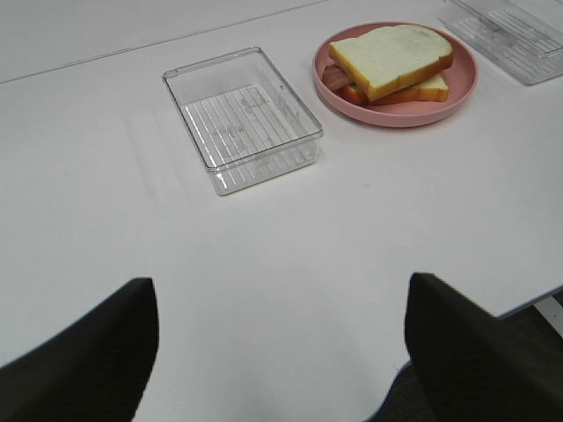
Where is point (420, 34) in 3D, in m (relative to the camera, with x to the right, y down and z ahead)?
(0.183, -0.205, 0.569)

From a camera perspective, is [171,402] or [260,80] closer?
[171,402]

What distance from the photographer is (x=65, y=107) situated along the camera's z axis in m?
0.585

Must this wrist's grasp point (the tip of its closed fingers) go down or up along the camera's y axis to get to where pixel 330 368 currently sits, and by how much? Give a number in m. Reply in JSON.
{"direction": "down", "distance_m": 0.110}

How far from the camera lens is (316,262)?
0.415 meters

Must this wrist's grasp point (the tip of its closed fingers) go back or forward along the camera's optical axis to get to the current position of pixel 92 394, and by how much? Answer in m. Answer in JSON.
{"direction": "back", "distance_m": 0.039}

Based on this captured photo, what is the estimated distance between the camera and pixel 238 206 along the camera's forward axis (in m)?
0.464

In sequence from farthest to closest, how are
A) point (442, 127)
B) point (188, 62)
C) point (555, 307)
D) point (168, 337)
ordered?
point (555, 307), point (188, 62), point (442, 127), point (168, 337)

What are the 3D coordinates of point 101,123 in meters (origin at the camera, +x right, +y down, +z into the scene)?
(-0.229, -0.088, 0.562)

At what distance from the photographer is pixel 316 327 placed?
0.373 metres

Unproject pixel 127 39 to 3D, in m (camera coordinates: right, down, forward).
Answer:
(-0.241, -0.242, 0.693)

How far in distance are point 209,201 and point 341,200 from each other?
0.142 meters

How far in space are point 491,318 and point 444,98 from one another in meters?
0.504

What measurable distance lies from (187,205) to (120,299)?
371 mm

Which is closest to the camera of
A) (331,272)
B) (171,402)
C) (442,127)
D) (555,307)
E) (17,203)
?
(171,402)

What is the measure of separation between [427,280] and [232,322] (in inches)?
11.53

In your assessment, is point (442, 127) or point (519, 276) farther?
point (442, 127)

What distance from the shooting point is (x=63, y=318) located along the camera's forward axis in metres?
0.388

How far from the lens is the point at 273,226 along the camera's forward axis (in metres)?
0.445

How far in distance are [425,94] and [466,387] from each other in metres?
0.509

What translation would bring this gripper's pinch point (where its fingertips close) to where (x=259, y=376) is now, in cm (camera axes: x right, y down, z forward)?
(-1.6, 11.6, 22.7)

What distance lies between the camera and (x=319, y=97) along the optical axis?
1.902ft

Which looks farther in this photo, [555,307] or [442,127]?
[555,307]

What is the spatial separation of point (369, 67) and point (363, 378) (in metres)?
0.355

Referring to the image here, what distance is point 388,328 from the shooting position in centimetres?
37.0

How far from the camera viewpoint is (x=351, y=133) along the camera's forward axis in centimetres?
53.1

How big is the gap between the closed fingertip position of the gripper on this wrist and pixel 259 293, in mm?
282
